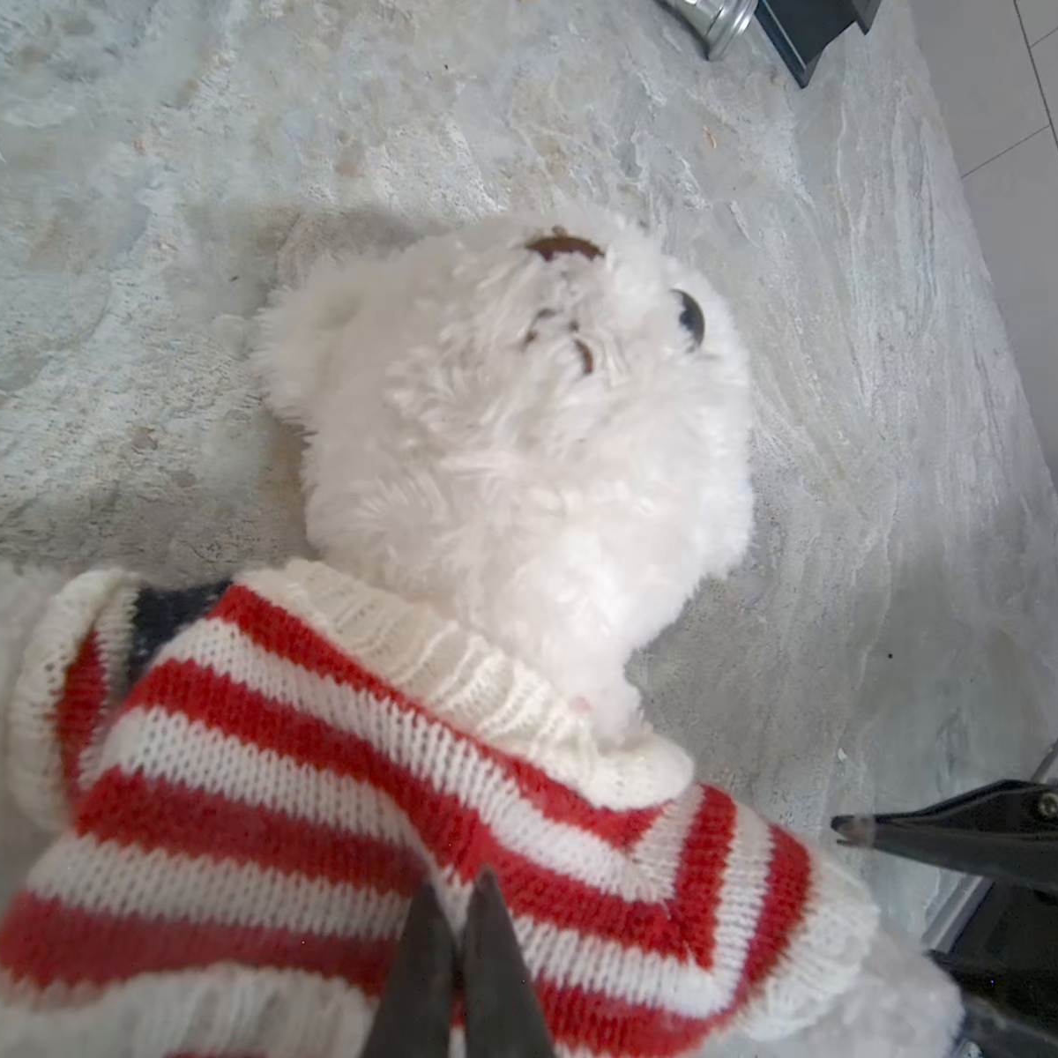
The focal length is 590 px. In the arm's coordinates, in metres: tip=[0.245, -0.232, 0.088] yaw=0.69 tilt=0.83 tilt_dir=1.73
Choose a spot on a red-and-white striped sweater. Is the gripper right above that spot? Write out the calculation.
Red-and-white striped sweater: at (335, 761)
Spot straight below the gripper: (305, 821)
Offset right in the picture ≈ -0.017 m, after correcting for the viewing angle (in raw pixels, the point is right of the landing spot)
Offset up in the picture ≈ 0.020 m
Picture right, in the arm's axes = (cos(yaw), sin(yaw)) = (cos(0.69), sin(0.69)) = (0.771, 0.637)
Picture up, in the arm's axes = (-sin(yaw), cos(yaw)) = (-0.637, 0.771)
Move = offset right × picture right + offset up × picture up = -0.017 × (0.771, 0.637) + 0.020 × (-0.637, 0.771) = (-0.026, 0.005) m
Target = tip + move = (0.245, -0.232) + (-0.026, 0.005) = (0.219, -0.227) m
Distance to move = √((-0.026)² + 0.005²) = 0.026 m
Lined up (within 0.02 m)? 0.026 ≥ 0.02, so no
